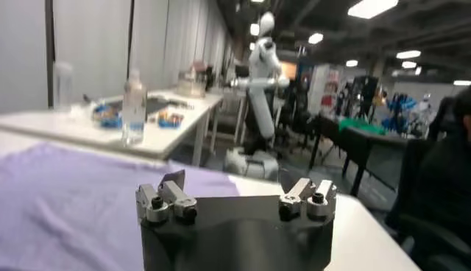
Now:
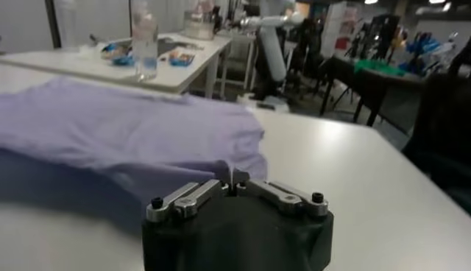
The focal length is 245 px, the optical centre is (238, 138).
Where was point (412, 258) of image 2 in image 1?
out of view
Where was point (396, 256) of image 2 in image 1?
out of view
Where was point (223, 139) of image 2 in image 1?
hidden
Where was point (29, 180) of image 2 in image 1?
out of view
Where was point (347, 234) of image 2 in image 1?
out of view
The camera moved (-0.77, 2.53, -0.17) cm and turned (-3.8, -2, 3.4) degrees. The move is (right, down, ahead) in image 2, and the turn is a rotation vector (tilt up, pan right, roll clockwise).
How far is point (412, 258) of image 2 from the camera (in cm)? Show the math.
In image 1: out of view, so can't triangulate
Depth ≈ 29.5 cm
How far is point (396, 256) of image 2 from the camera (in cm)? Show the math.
In image 1: out of view, so can't triangulate
Depth ≈ 29.3 cm
